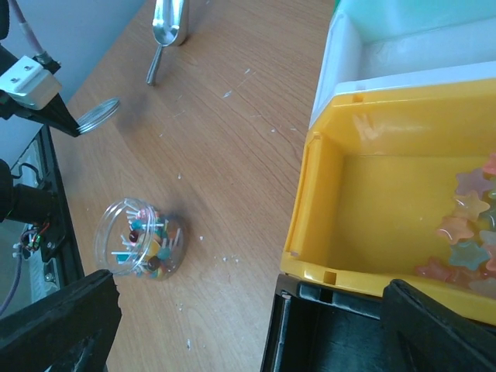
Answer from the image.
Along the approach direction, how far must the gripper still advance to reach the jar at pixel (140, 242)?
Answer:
~0.184 meters.
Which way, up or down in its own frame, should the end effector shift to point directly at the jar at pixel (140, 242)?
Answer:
Down.
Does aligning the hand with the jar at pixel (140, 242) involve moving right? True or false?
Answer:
False.
